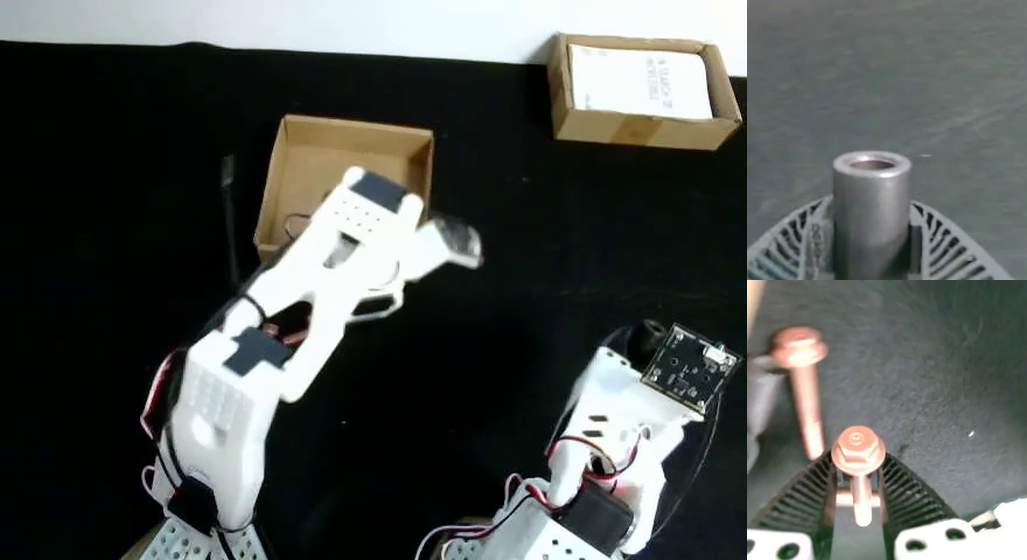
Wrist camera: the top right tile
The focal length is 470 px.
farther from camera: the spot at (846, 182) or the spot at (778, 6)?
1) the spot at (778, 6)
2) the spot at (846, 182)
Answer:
1
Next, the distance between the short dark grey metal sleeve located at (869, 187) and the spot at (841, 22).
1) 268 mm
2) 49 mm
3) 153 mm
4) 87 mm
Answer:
1
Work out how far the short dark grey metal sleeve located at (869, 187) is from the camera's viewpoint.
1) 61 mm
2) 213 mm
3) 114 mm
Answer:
3
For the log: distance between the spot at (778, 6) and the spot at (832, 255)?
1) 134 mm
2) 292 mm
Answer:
2
